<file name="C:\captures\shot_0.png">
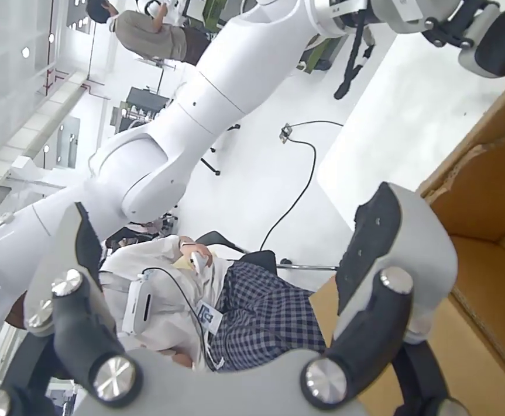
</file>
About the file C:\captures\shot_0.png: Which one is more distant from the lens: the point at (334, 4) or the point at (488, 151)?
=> the point at (334, 4)
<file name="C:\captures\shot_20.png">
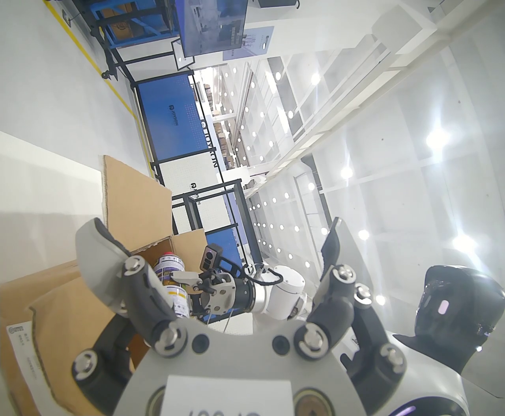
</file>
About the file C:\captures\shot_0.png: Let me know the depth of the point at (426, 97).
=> 42.2 cm
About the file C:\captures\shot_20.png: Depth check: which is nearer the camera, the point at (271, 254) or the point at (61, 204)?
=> the point at (61, 204)
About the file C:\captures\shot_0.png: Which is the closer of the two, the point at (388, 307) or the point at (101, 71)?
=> the point at (388, 307)
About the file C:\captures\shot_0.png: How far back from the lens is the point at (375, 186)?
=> 48.8 cm
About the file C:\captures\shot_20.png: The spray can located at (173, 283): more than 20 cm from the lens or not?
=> yes
